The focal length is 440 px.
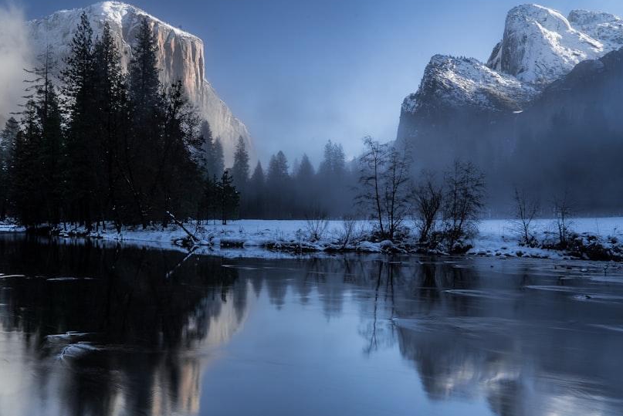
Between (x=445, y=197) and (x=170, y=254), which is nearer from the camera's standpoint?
(x=170, y=254)

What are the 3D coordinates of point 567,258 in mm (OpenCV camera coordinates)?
(16644, 3354, 28944)

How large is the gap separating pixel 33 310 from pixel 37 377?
4047 mm

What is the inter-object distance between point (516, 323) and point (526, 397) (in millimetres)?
4350

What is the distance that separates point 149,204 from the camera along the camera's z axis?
37.6m

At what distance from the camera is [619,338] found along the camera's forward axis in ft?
24.8

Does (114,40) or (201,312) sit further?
(114,40)

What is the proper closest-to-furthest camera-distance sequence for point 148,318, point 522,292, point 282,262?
point 148,318
point 522,292
point 282,262

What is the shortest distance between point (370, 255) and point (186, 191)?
1878 centimetres

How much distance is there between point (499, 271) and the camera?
65.9ft

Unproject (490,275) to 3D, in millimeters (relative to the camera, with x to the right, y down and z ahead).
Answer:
(7431, 2809, 18315)

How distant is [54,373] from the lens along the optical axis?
15.3 ft

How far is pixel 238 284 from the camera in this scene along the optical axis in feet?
42.3

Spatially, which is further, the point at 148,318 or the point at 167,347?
the point at 148,318

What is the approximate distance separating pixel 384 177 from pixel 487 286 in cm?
1955

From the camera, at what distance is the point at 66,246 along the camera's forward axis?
88.4ft

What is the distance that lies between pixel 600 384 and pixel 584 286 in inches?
454

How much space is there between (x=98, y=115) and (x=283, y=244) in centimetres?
2072

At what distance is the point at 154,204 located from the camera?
37625 mm

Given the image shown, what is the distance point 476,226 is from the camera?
3470 centimetres

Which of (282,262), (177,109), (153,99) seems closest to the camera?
(282,262)

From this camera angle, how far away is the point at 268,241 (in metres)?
31.9

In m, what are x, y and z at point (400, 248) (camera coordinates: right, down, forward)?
(6.52, 3.04, 32.31)
